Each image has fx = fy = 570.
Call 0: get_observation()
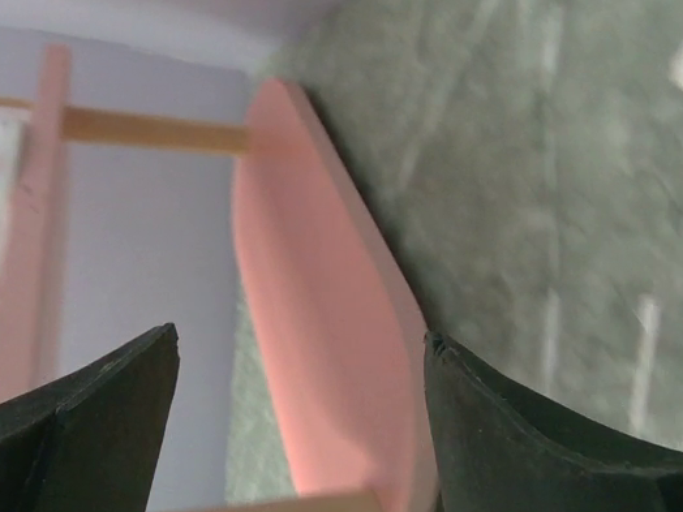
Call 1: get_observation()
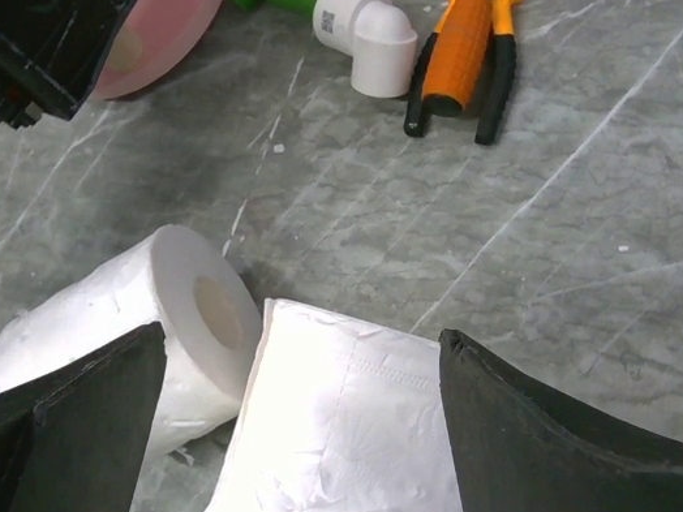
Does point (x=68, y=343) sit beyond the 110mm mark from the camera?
Yes.
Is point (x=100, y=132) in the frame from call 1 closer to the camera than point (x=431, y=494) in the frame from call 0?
No.
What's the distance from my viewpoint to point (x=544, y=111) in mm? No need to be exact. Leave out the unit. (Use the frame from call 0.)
225
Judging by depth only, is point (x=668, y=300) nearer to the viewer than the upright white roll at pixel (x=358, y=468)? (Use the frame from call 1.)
No.
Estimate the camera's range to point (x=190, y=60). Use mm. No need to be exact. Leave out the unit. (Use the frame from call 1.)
398
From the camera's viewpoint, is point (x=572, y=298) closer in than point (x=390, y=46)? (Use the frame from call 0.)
Yes.
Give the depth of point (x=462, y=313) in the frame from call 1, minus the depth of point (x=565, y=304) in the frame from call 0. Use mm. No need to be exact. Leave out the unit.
86
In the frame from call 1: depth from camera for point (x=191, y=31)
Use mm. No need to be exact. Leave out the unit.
383
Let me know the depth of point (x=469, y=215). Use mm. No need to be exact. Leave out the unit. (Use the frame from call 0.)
264
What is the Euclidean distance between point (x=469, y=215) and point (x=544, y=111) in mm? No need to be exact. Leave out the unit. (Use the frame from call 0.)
58
